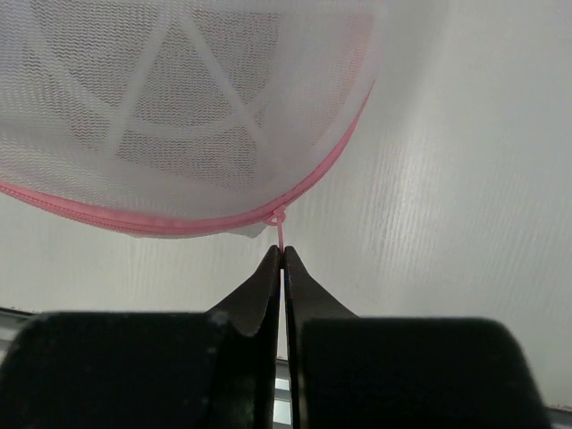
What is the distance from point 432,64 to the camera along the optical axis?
210 millimetres

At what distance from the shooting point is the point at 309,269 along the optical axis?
9.53 inches

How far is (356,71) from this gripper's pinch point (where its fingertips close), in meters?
0.120

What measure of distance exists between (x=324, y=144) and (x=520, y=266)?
6.11 inches

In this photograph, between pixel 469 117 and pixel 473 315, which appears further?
pixel 473 315

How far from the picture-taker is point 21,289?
0.263 meters

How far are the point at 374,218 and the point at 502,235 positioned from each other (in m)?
0.085

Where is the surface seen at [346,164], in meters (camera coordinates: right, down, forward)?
(0.038, -0.032, 0.226)

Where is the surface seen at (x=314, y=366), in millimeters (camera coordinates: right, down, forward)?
(2, 14, 31)

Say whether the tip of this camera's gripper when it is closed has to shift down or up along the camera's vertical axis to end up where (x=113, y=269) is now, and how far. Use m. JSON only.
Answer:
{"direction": "down", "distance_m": 0.022}

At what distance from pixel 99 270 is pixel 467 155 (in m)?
0.265

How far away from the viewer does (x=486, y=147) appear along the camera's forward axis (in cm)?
21.7

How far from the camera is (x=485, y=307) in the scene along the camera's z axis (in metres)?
0.238

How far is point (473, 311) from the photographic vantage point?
0.785ft

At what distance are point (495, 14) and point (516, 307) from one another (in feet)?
0.613

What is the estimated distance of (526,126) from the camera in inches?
8.37

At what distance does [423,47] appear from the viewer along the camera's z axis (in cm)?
20.8

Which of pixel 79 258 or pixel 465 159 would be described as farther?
pixel 79 258

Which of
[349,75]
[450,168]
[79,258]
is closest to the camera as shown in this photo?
[349,75]

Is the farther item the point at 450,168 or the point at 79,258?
the point at 79,258

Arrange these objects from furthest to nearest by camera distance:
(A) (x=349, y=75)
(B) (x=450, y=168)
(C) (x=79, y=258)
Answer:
(C) (x=79, y=258) > (B) (x=450, y=168) > (A) (x=349, y=75)

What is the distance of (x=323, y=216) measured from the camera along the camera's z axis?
23.4 cm

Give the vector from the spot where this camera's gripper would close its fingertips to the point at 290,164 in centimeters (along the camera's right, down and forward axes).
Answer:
(0.4, -4.7, 5.8)

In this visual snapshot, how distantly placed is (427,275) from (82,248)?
9.64 inches

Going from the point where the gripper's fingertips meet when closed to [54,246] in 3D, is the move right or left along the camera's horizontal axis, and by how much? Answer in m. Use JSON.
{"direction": "left", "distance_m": 0.168}

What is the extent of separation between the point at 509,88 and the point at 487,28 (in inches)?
1.48

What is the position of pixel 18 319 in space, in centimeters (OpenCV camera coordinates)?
(-20.8, 8.2, 26.8)
